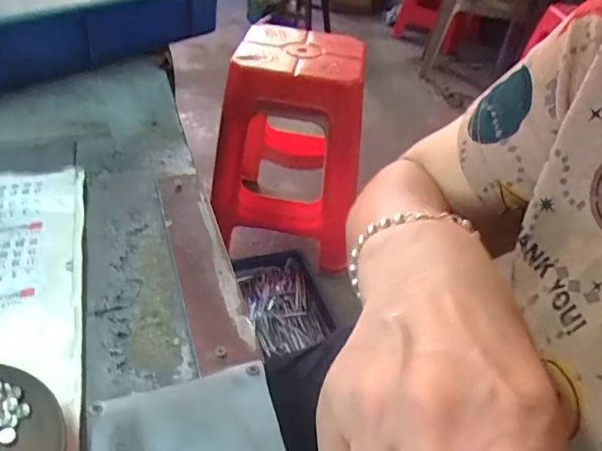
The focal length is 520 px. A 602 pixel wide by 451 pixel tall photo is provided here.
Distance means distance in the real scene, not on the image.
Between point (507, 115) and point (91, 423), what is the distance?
10.98 inches

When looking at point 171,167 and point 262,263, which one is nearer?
point 171,167

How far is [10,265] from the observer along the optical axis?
0.351 metres

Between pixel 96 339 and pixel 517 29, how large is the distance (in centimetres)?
261.5

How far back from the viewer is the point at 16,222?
38.9 centimetres

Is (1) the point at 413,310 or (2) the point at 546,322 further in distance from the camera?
(2) the point at 546,322

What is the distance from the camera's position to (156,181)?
1.439 ft

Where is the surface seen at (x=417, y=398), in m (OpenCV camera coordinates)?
(0.035, 0.051, 0.154)

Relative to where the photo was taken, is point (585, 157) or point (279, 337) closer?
point (585, 157)

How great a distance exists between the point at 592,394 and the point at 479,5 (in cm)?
216.1

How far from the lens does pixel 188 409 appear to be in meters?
0.273

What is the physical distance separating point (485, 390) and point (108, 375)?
0.219 meters

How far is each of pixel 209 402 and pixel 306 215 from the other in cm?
97.7

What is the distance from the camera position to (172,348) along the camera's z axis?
31.1cm

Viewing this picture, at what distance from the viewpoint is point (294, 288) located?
1221 mm

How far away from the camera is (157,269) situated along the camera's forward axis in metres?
0.364

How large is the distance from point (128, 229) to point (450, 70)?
7.531 feet

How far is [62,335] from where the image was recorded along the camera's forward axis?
0.997ft

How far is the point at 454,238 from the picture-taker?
0.724ft

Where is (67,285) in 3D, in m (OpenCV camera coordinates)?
(-0.152, 0.039, 0.337)

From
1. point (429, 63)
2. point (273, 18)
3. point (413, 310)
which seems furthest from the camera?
point (429, 63)

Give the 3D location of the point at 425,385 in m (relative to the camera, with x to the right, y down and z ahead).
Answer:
(0.037, 0.048, 0.156)

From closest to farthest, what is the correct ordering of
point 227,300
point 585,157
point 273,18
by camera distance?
point 585,157, point 227,300, point 273,18
